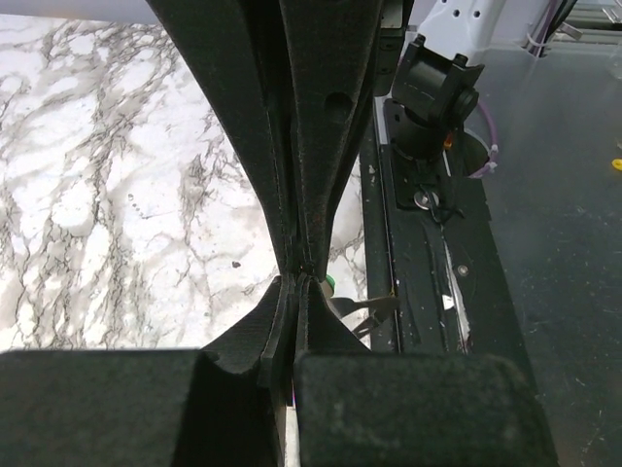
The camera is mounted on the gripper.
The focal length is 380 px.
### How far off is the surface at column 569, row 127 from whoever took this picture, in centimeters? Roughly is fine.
Roughly 56 cm.

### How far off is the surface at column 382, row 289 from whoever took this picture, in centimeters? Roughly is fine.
Roughly 40 cm.

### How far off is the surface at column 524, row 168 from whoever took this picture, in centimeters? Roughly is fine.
Roughly 51 cm.

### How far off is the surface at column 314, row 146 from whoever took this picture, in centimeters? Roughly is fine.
Roughly 11 cm.

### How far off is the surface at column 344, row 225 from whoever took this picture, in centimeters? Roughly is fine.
Roughly 44 cm.

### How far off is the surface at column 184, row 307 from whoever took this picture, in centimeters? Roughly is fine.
Roughly 38 cm.

